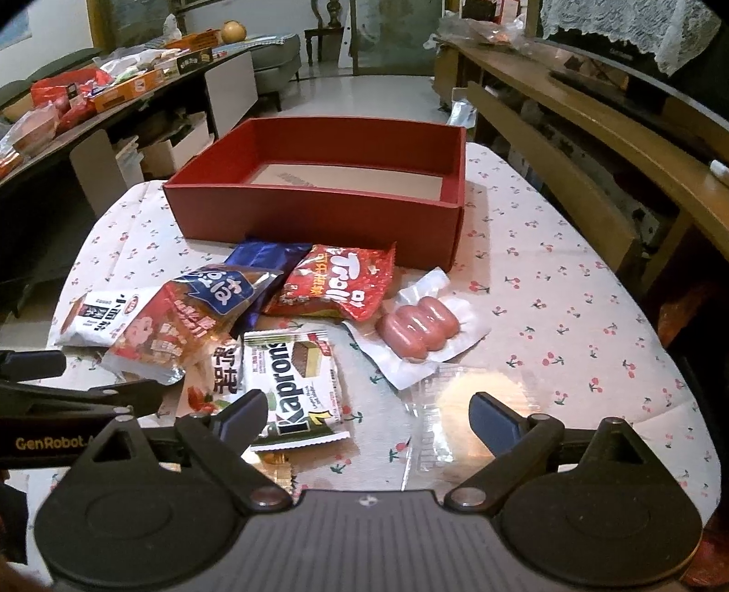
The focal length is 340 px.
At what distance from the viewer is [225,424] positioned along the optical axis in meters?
0.088

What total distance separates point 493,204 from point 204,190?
0.307m

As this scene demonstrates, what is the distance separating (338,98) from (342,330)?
184.1 centimetres

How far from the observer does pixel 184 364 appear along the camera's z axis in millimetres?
180

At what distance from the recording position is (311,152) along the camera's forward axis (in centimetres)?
42.4

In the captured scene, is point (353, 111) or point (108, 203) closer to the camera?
point (108, 203)

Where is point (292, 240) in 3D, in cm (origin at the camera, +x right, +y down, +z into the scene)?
(-6.5, -5.0, 30.1)

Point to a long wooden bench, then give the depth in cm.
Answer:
(609, 119), 31.4 cm

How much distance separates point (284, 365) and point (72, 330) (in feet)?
0.684

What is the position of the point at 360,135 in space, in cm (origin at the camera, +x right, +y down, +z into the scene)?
(-0.5, -20.0, 39.1)

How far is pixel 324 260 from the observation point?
0.272 meters

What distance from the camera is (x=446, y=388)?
17.4 cm

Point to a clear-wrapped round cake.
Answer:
(453, 410)

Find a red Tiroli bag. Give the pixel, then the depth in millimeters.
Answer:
(337, 286), 263 millimeters

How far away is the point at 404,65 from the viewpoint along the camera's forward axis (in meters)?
2.220

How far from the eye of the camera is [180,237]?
0.340m

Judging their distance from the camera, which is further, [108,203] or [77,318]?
[108,203]

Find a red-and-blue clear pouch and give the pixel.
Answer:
(181, 318)

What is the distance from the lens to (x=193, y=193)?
0.938ft

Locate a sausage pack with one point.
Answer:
(420,328)

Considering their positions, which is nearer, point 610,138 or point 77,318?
point 77,318

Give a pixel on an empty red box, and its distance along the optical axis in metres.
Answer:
(319, 213), 0.272 metres
